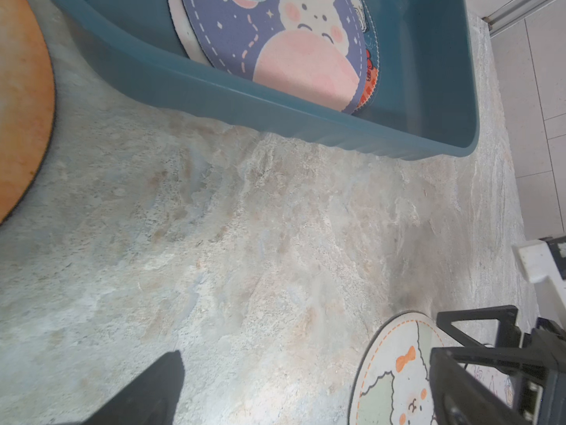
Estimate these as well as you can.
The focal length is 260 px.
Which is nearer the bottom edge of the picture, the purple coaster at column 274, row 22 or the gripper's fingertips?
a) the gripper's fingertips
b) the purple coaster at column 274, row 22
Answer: a) the gripper's fingertips
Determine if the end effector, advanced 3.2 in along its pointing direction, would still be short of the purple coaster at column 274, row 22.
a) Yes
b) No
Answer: a) Yes
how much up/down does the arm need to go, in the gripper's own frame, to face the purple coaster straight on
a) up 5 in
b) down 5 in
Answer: a) up 5 in
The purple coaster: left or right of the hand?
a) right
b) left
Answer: b) left
